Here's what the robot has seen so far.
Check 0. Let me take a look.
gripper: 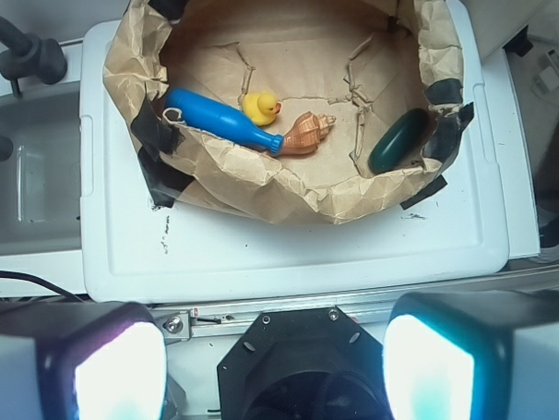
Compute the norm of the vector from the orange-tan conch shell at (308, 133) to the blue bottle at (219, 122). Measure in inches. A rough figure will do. 3
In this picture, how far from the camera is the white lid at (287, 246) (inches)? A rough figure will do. 11
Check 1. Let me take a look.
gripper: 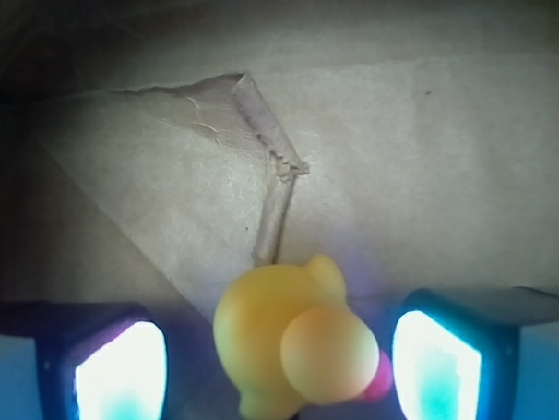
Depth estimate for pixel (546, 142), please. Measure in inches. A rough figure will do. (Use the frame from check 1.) 3
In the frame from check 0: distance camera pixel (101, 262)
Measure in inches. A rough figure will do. 11
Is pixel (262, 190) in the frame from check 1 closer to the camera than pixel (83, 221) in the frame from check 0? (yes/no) yes
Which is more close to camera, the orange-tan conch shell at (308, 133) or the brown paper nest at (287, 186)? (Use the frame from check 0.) brown paper nest
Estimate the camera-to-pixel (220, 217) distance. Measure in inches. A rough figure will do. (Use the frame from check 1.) 4
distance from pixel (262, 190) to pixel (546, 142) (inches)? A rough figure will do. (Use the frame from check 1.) 3
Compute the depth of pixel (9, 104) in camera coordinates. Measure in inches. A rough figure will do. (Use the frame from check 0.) 12
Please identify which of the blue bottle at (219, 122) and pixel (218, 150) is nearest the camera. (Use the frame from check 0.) pixel (218, 150)
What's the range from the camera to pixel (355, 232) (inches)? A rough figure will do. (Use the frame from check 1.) 4
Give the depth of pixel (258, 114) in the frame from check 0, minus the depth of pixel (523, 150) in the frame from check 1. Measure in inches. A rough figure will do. 8
